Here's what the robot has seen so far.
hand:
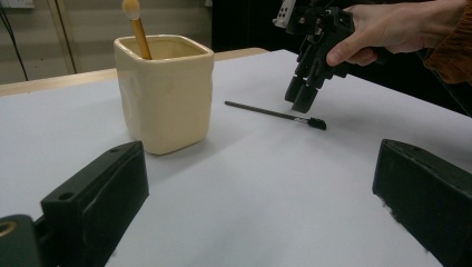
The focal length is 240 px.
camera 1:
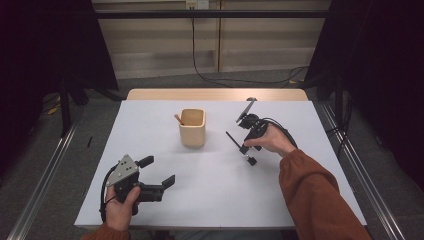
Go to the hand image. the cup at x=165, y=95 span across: 9.6 cm
